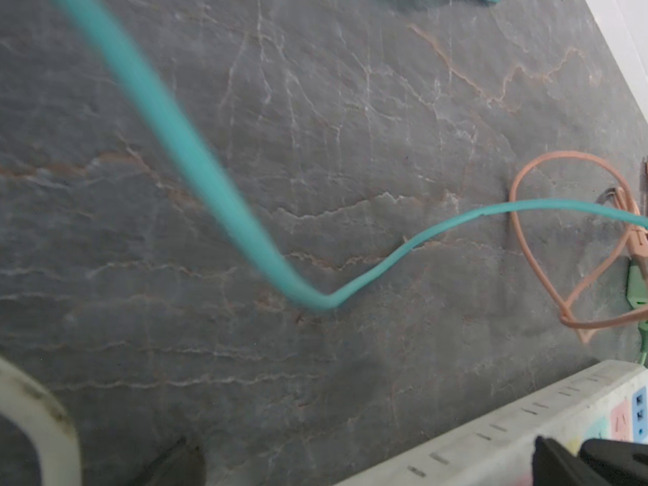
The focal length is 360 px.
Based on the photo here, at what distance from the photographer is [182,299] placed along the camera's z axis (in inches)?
4.05

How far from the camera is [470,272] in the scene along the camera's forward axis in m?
0.17

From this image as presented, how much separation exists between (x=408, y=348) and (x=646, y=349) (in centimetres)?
35.8

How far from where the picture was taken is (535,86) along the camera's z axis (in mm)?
226

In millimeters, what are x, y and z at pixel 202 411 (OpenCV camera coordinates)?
(-33, 44, 104)

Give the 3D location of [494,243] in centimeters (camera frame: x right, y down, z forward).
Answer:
(9.5, 0.0, 18.7)

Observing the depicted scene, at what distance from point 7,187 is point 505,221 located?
0.672 feet

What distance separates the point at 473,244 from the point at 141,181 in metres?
0.15

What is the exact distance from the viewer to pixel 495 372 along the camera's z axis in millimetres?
181

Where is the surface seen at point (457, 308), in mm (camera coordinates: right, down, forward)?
(65, 30, 167)

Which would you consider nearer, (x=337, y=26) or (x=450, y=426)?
(x=337, y=26)

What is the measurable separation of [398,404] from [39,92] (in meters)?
0.14

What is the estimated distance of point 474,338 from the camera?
0.567 ft

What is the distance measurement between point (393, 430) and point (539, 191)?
0.17 metres

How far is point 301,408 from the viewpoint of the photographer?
0.12 meters

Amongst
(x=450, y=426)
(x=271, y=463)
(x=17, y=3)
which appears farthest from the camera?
(x=450, y=426)

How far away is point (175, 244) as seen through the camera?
10.3 centimetres

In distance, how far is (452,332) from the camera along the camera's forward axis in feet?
0.54

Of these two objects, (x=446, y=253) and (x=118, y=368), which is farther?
(x=446, y=253)

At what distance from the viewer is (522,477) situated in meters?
0.13

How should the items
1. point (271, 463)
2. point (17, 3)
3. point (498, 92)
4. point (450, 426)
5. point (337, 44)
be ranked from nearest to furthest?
1. point (17, 3)
2. point (271, 463)
3. point (337, 44)
4. point (450, 426)
5. point (498, 92)

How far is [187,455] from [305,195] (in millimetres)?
77
